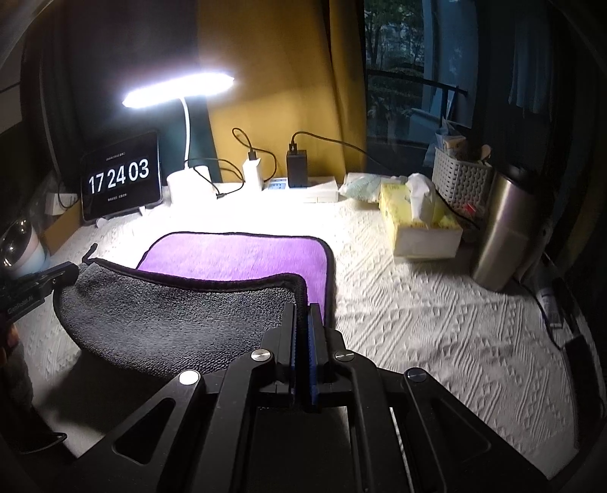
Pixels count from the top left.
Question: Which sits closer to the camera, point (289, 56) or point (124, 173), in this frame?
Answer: point (289, 56)

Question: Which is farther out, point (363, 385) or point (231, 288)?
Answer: point (231, 288)

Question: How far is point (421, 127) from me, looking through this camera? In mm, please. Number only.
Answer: 2063

